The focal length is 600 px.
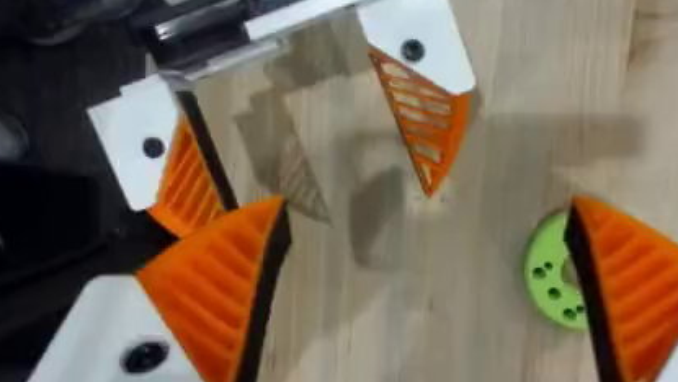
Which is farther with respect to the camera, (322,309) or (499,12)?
(322,309)

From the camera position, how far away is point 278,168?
475 millimetres

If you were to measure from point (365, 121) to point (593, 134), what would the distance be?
6.64 inches

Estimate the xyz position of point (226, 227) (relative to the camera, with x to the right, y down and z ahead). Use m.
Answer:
(-0.030, 0.010, 0.167)

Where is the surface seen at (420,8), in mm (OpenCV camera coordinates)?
(36, -81, 264)

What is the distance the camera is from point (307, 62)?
18.03 inches

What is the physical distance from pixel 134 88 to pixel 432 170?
0.472ft

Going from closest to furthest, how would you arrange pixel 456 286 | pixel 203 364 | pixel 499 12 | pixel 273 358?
pixel 203 364
pixel 499 12
pixel 456 286
pixel 273 358

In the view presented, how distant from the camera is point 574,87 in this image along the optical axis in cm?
41.4

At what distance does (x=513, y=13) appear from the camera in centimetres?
41.8

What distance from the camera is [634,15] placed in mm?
398

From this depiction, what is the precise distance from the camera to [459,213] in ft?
1.463

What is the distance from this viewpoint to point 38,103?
1.021 meters

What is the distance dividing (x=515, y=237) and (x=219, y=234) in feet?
1.053

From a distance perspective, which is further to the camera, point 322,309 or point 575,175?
point 322,309

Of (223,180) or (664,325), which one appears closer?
(664,325)

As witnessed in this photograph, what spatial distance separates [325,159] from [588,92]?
20.1cm

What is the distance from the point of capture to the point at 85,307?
0.134 m

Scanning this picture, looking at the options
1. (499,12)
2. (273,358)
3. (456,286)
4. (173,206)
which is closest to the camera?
(173,206)

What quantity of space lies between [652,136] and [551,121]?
0.238 ft

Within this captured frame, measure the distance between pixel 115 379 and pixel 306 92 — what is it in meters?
0.363

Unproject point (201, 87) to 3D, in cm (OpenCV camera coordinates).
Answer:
(-10.4, -8.0, 48.0)

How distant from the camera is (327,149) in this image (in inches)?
18.24
